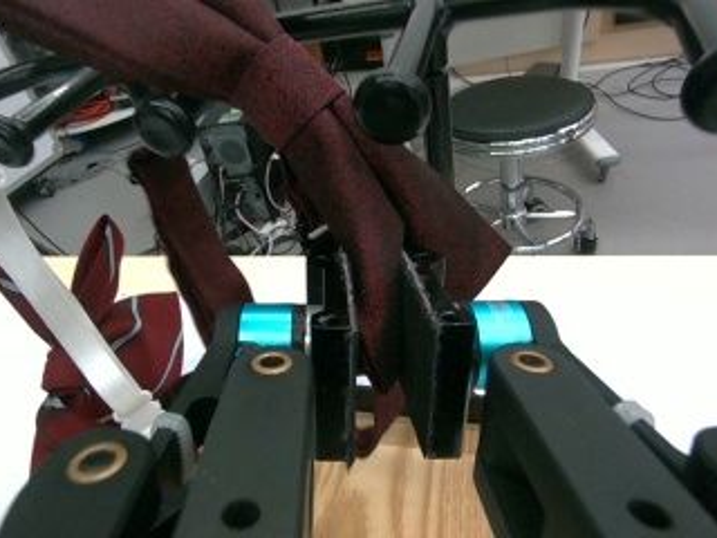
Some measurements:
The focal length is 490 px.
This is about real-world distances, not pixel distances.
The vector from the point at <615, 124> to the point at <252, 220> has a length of 128.1 cm.
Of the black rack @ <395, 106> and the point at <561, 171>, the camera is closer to the black rack @ <395, 106>.
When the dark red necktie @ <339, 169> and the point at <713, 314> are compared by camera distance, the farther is the point at <713, 314>.
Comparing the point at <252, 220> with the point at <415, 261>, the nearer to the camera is the point at <415, 261>.
